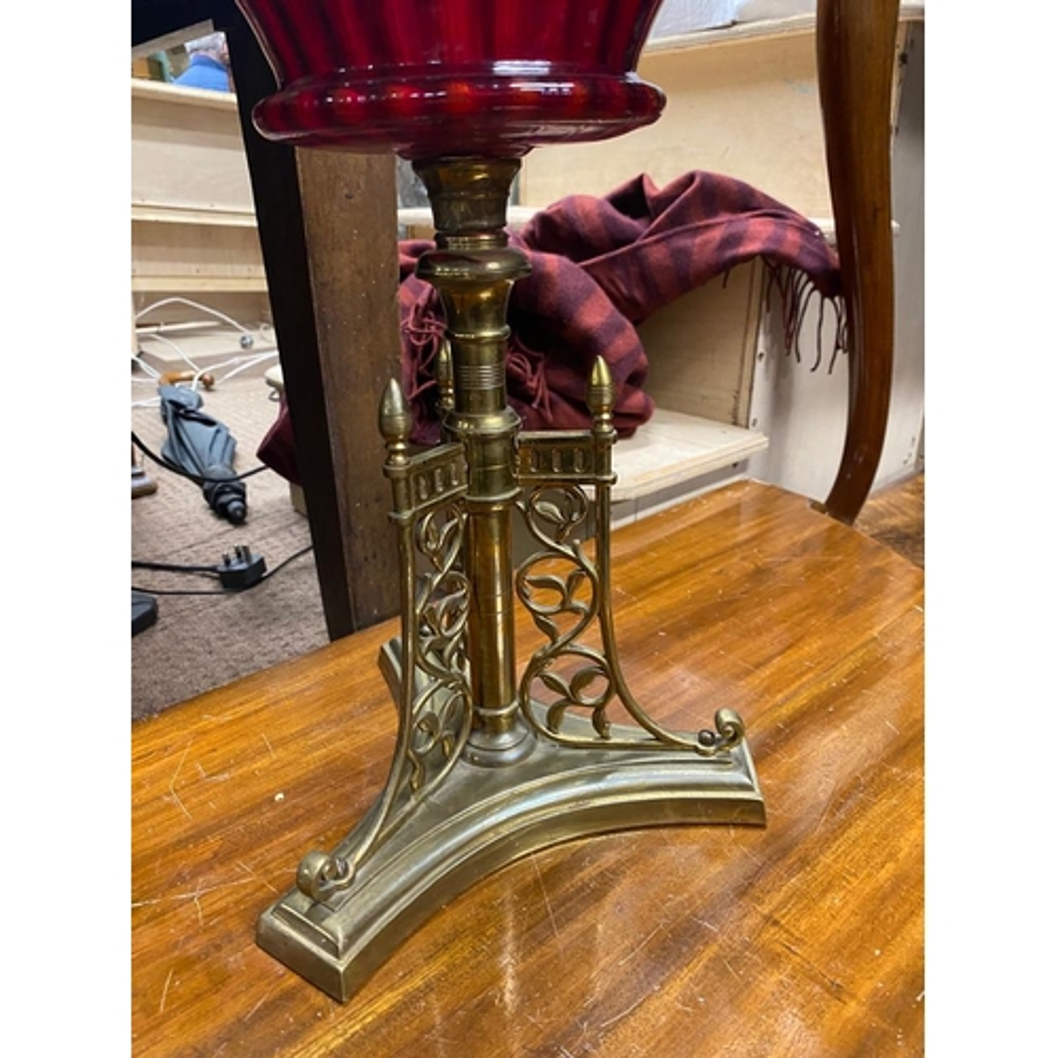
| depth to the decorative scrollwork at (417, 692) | 58cm |
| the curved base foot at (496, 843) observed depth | 57cm |
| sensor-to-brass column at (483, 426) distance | 55cm |
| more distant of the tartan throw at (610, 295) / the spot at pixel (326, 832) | the tartan throw at (610, 295) |
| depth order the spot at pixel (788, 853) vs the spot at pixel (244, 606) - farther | the spot at pixel (244, 606) |
